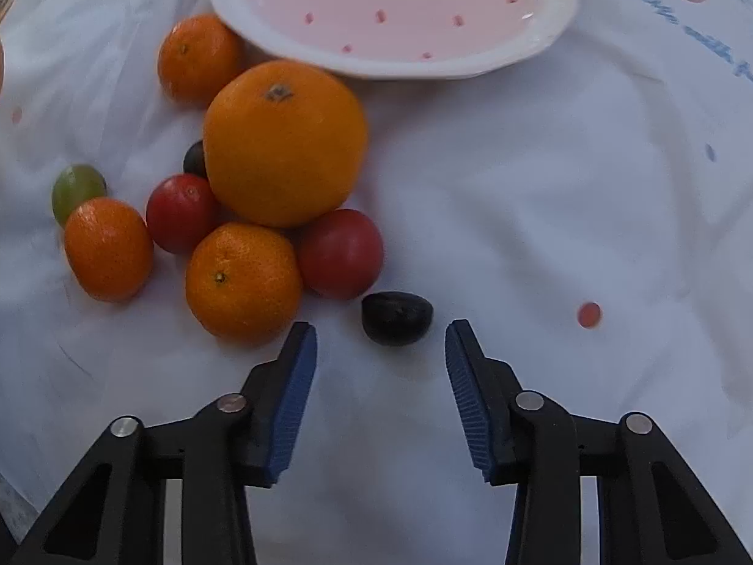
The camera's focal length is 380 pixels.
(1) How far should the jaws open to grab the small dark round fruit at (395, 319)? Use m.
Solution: I'd estimate 0.024 m.
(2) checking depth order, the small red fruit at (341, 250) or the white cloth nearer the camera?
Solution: The small red fruit is closer.
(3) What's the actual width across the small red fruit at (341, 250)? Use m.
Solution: I'd put it at 0.030 m.
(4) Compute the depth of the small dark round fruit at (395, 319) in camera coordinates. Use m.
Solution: I'd say 0.123 m.
